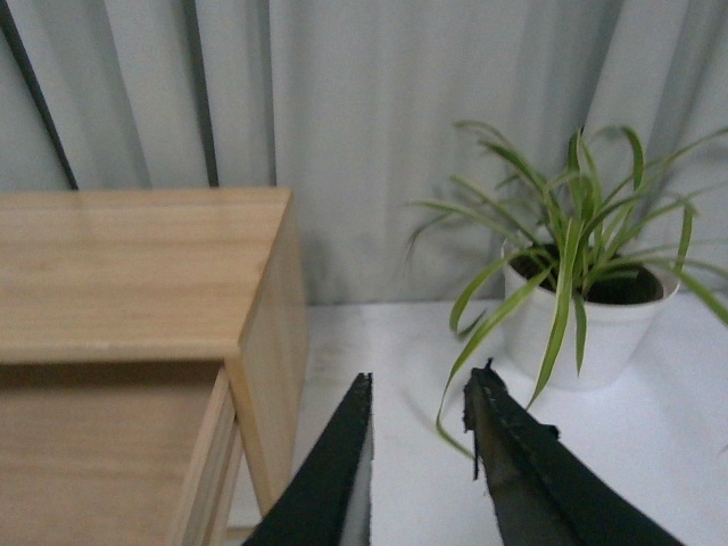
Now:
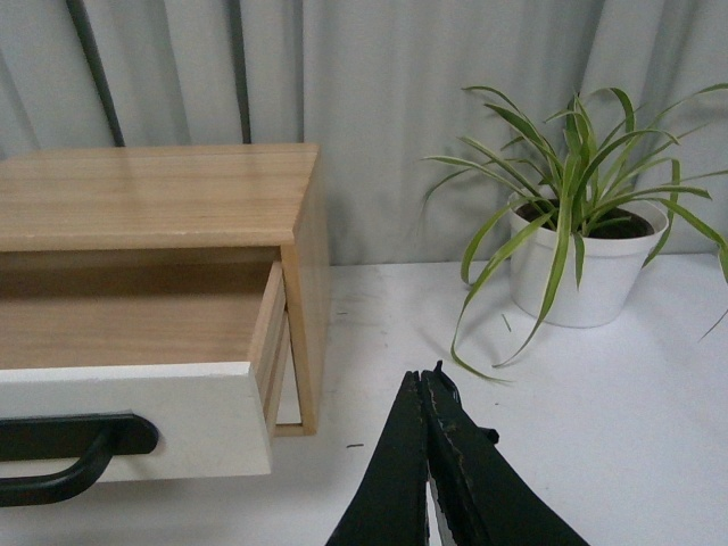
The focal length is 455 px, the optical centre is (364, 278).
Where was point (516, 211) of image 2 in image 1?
[512, 262]
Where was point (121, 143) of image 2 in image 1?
[72, 183]
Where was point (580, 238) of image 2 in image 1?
[581, 303]
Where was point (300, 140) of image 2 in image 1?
[272, 180]
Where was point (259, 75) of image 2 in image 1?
[223, 111]
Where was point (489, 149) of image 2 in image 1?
[482, 189]
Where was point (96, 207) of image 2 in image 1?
[13, 294]
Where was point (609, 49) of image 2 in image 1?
[617, 84]
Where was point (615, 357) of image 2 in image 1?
[617, 429]
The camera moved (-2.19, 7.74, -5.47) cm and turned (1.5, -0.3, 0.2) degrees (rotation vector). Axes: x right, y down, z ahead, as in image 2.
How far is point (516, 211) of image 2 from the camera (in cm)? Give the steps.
Same point in image 1: (512, 262)
Lens distortion: small
Without the rotation = (512, 262) rotated by (-1.5, 0.3, -0.2) degrees = (515, 273)
Parallax in y = 273 - 211 = 62 px
Pixels from centre = 273 - 278 = -5 px
Depth = (focal length * move down - pixels from centre * move ahead) / parallax = (455 * 7.74 - (-5) * (-5.47)) / 62 = (3521.7 - 27.35) / 62 = 3494.35 / 62 = 56.4 cm
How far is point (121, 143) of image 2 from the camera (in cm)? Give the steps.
Same point in image 1: (72, 183)
Lens distortion: small
Without the rotation = (72, 183) rotated by (-1.5, 0.3, -0.2) degrees = (77, 197)
Parallax in y = 197 - 143 = 54 px
Pixels from centre = 197 - 278 = -81 px
Depth = (focal length * move down - pixels from centre * move ahead) / parallax = (455 * 7.74 - (-81) * (-5.47)) / 54 = (3521.7 - 443.07) / 54 = 3078.63 / 54 = 57.0 cm
